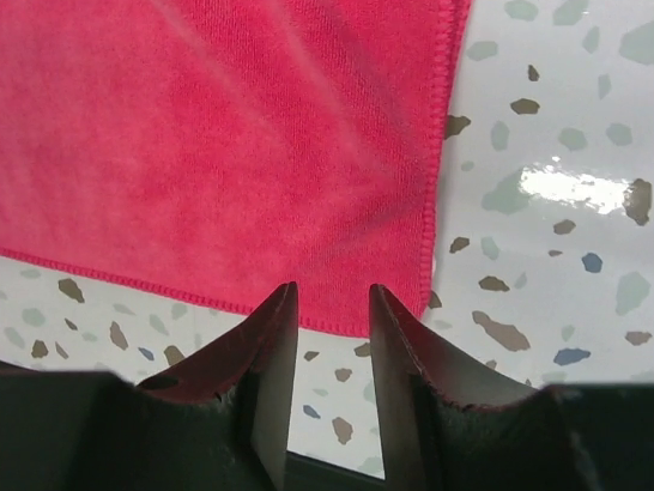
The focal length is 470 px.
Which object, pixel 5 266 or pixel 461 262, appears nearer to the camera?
pixel 461 262

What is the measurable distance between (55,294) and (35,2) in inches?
6.72

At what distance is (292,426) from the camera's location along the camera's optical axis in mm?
291

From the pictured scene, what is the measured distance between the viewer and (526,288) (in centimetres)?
21.2

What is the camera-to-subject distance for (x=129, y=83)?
0.716 ft

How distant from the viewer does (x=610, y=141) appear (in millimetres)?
178

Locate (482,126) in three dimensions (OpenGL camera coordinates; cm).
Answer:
(6.3, 4.8, -18.9)

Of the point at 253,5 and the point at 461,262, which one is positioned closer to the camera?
the point at 253,5

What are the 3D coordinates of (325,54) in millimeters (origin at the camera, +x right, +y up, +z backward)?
(-1, 78, -191)

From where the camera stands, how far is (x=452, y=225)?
0.21 m

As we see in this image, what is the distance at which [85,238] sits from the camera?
268mm

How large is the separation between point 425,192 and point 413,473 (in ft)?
0.47

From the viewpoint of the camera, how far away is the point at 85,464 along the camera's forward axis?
3.5 centimetres

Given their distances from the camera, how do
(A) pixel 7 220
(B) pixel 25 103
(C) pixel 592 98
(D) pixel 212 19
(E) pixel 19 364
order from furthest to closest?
(E) pixel 19 364
(A) pixel 7 220
(B) pixel 25 103
(D) pixel 212 19
(C) pixel 592 98

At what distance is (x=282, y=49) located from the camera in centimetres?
19.5

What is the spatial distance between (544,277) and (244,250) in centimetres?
14.3

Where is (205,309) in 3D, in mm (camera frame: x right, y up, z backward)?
(-69, -37, -271)

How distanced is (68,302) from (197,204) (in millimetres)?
131

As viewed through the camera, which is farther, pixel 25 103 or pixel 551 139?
pixel 25 103

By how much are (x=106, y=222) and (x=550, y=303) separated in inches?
9.09

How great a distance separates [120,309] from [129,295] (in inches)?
0.58

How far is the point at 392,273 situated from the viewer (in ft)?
0.72

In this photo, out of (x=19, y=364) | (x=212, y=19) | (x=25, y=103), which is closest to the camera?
(x=212, y=19)
